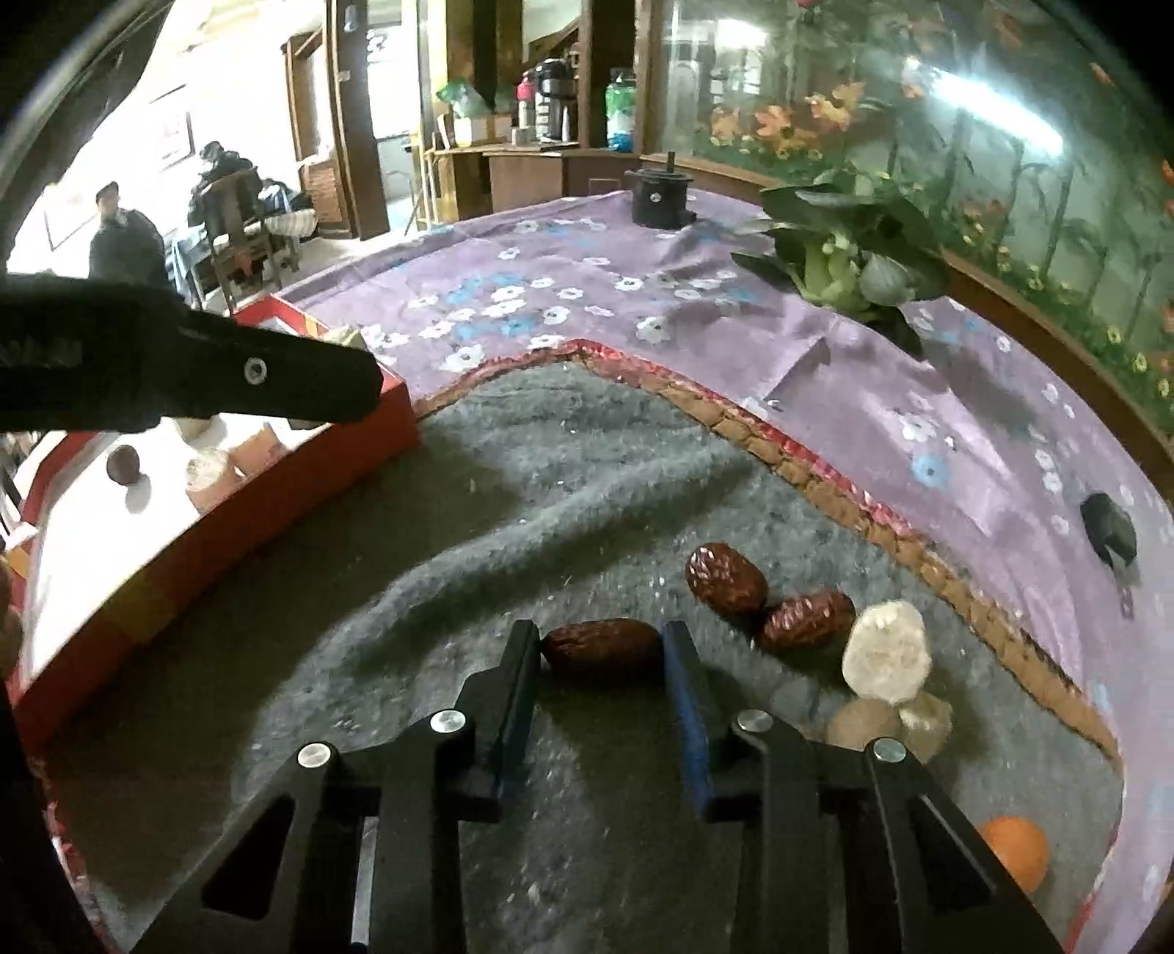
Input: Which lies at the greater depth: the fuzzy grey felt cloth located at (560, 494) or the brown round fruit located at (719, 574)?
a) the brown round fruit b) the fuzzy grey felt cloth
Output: b)
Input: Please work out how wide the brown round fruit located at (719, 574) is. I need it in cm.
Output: 1.8 cm.
